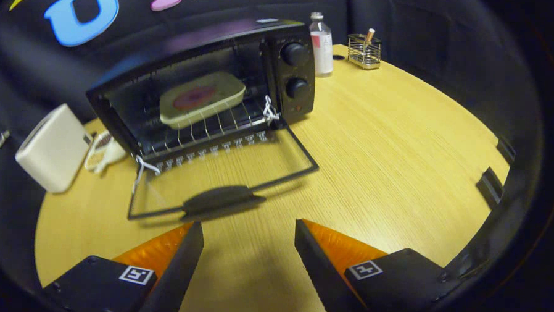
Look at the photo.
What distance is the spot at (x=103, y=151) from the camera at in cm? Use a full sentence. The range from the camera to the spot at (x=103, y=151) is 35.2 centimetres.
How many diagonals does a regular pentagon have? A regular pentagon has five diagonals.
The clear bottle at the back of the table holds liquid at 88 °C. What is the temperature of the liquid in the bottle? 88 °C
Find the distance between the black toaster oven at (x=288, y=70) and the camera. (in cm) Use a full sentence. Seen from the camera, the black toaster oven at (x=288, y=70) lies at a depth of 26.9 centimetres.
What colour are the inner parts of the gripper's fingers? They are orange.
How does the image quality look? The image is somewhat soft and grainy, with dark, curved edges from a wide-angle lens.
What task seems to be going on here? Using a toaster oven
